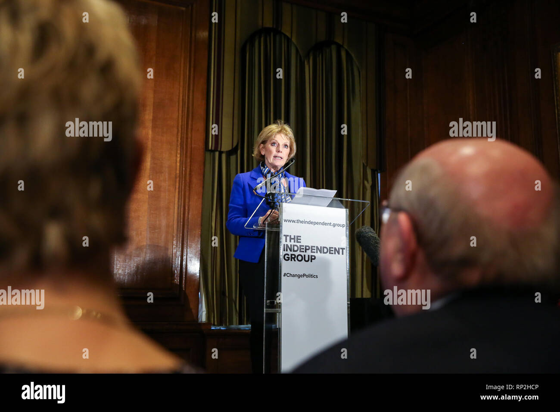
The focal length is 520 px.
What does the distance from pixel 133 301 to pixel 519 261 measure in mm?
3749

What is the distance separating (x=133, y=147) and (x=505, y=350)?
1.51ft

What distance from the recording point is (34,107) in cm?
44

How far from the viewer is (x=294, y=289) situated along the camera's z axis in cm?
262

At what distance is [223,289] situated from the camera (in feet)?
14.0

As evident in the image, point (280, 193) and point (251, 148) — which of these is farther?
point (251, 148)

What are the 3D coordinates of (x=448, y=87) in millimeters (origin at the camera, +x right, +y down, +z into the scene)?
(1621, -1140, 4957)

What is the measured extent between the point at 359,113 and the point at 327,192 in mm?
2401

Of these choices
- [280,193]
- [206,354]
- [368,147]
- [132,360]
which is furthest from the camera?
[368,147]

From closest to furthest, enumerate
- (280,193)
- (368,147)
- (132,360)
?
1. (132,360)
2. (280,193)
3. (368,147)

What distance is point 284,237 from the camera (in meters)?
2.62

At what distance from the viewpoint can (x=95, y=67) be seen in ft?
1.53

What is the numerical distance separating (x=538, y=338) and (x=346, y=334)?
2.17 meters

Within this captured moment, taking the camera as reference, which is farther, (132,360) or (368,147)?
(368,147)

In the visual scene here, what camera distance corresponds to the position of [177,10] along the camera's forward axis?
4.50 metres

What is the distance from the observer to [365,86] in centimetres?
501

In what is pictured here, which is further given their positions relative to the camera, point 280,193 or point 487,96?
point 487,96

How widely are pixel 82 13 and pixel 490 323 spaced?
0.54 m

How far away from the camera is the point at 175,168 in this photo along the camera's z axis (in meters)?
4.28

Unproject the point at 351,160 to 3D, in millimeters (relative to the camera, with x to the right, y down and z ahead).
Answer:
(672, -433, 4863)

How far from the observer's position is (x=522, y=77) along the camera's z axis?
428 cm

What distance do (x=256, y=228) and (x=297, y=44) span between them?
2.48 m

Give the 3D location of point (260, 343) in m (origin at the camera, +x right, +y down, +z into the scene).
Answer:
(-0.12, 0.83, 3.10)
